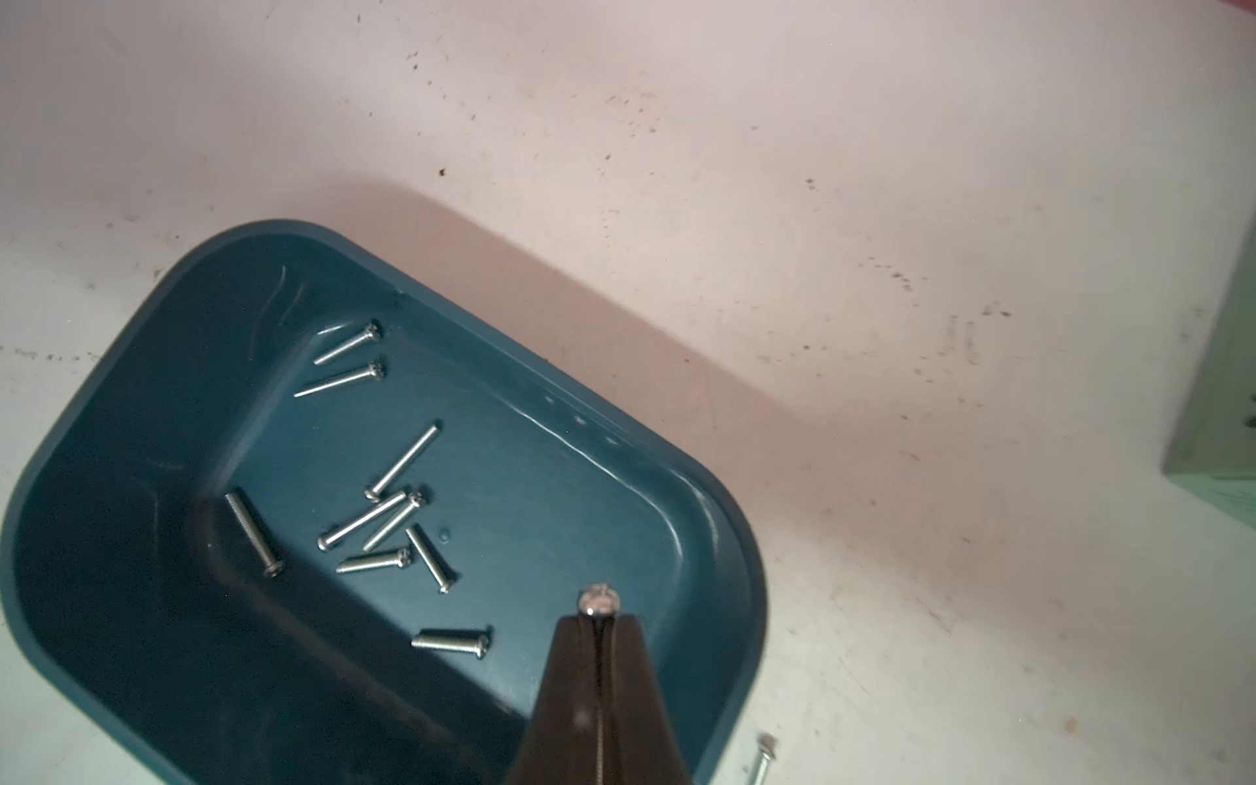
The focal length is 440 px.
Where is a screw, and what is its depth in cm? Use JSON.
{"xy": [272, 562], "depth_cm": 20.3}
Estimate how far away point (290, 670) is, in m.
0.18
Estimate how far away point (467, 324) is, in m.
0.16
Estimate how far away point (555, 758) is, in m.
0.06
